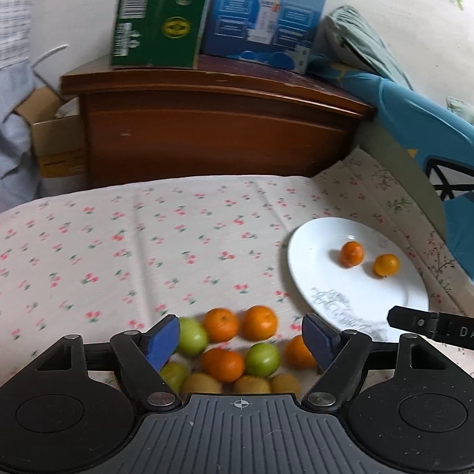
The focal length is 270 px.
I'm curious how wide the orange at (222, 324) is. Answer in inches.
Approximately 1.1 in
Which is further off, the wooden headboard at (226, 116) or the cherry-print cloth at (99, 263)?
The wooden headboard
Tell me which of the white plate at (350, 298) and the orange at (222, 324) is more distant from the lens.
The white plate
